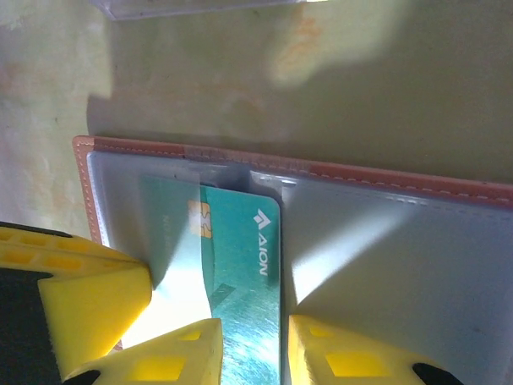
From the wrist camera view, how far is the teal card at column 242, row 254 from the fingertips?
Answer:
Roughly 22 mm.
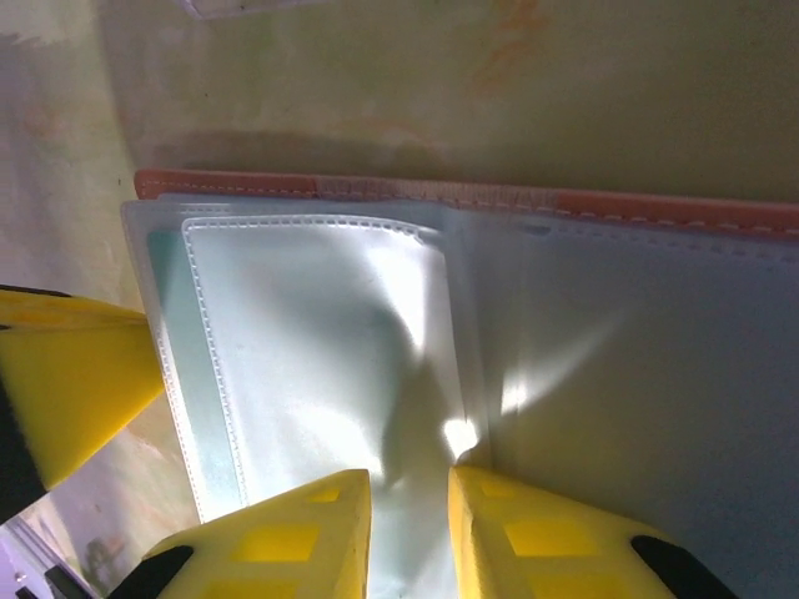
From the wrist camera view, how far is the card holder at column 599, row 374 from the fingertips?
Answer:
Roughly 44 mm.
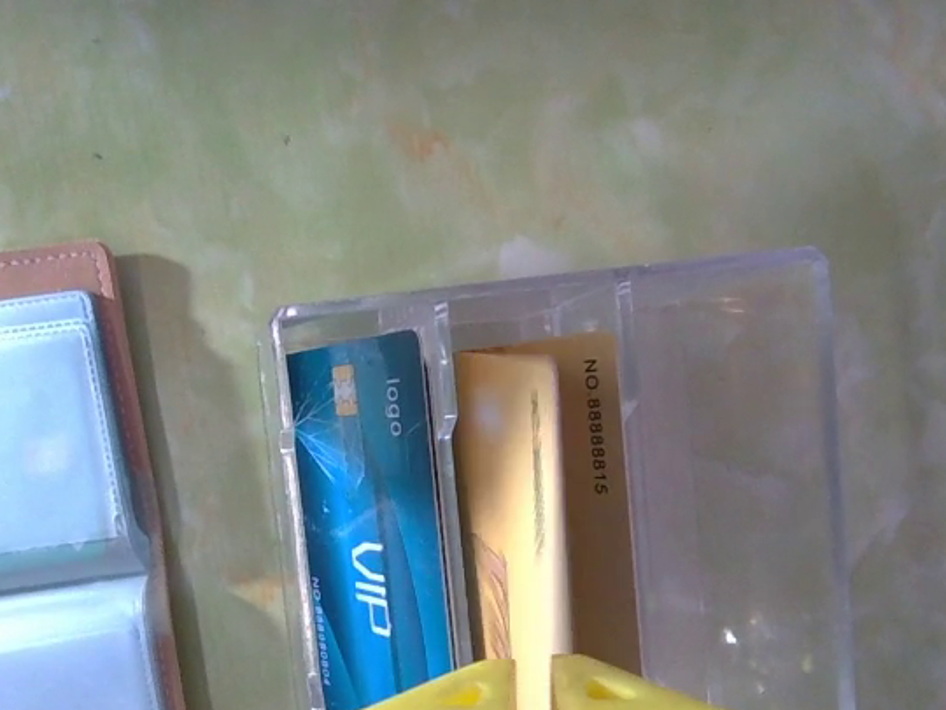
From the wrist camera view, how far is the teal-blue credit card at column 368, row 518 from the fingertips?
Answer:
Roughly 65 mm.
